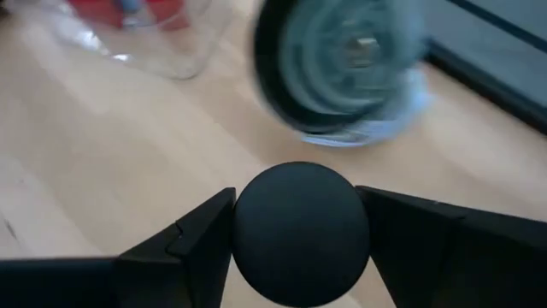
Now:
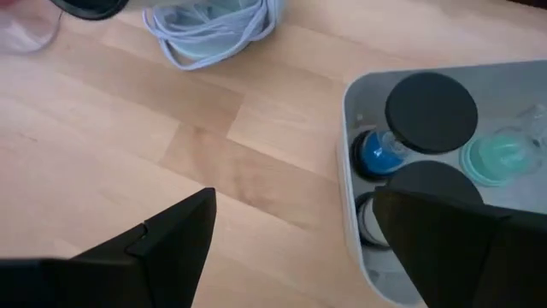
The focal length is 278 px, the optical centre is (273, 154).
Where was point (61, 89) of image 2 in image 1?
[195, 120]
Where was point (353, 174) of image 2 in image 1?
hidden
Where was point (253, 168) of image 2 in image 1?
hidden
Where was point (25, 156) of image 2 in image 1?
[153, 171]
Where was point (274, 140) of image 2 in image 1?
hidden
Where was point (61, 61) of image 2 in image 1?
[201, 95]
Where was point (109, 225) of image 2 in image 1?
hidden
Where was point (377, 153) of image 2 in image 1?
hidden
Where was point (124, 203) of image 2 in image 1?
hidden
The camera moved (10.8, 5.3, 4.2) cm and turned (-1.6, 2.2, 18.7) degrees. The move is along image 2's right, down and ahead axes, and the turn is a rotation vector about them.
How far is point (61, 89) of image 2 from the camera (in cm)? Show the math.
In image 1: (195, 120)
Lens distortion: small
Corrected for the turn = (195, 120) rotated by (1.6, -2.2, -18.7) degrees = (175, 141)
Disparity in x = 175 - 61 = 114 px
Pixels from centre = 175 - 273 = -98 px
Depth = (focal length × move right - pixels from centre × move ahead) / disparity = (278 × 10.8 - (-98) × 4.2) / 114 = (3002.4 - (-411.6)) / 114 = 3414 / 114 = 29.9 cm
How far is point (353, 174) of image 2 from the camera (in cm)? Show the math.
In image 1: hidden, so can't triangulate
Estimated depth ≈ 23.9 cm
